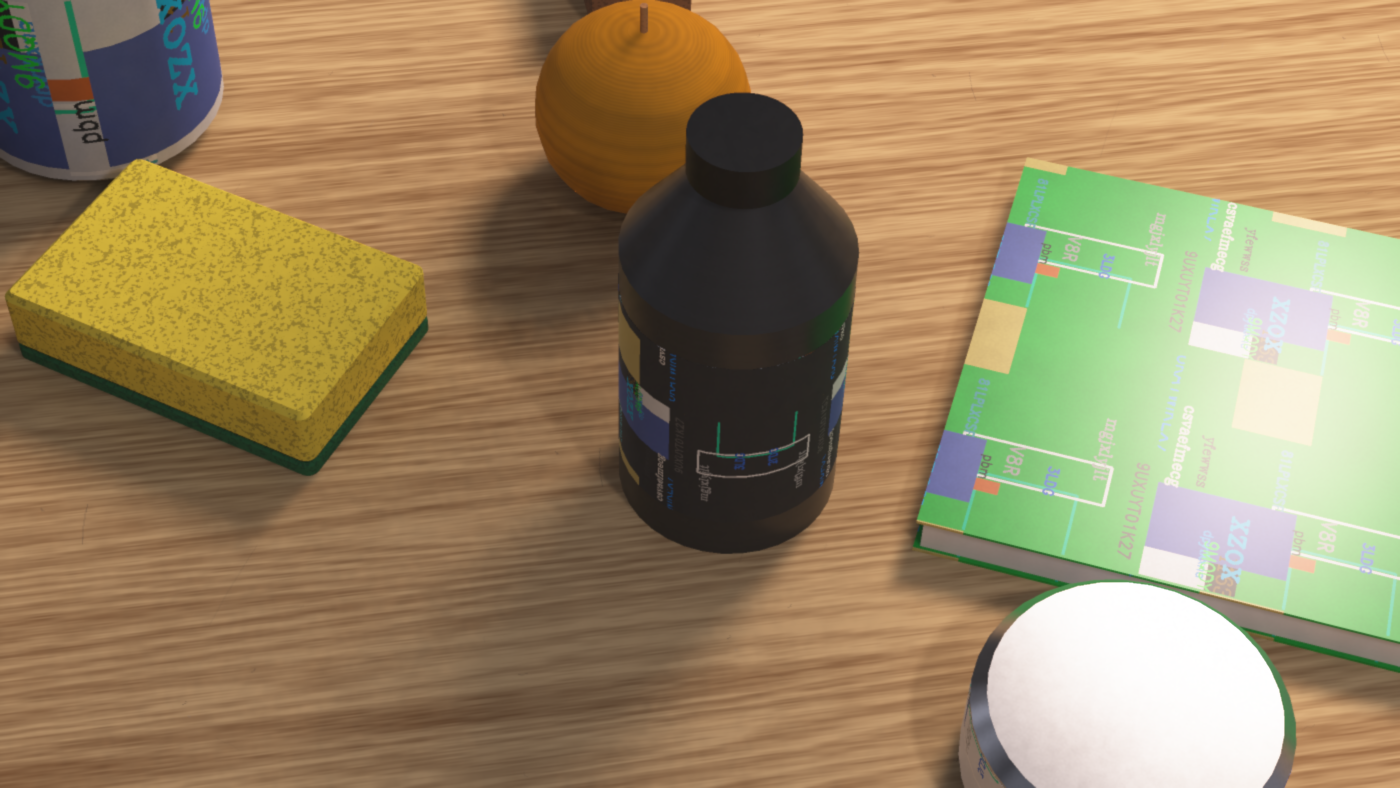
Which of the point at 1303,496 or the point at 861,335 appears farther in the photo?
the point at 861,335

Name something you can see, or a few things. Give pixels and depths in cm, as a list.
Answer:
- bottle (734, 334): 59.5 cm

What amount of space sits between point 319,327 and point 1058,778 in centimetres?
25.7

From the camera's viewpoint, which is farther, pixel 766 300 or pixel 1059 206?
pixel 1059 206

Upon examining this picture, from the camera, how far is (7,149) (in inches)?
29.59

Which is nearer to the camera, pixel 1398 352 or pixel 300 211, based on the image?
pixel 1398 352

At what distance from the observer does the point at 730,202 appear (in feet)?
1.914

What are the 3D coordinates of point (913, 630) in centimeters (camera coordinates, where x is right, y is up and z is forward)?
(6.1, -6.7, 65.0)

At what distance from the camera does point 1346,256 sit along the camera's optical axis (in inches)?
28.85

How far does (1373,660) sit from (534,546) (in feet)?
0.792

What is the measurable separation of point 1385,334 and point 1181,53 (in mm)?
154

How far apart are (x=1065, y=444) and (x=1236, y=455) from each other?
51mm

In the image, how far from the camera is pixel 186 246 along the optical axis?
2.306 feet

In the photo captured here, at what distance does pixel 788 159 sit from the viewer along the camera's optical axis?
1.897 ft

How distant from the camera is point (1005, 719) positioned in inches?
23.24

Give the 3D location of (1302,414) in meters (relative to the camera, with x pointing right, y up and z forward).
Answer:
(0.181, -0.006, 0.689)

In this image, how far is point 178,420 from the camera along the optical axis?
691 mm

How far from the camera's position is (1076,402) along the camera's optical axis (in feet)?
2.262
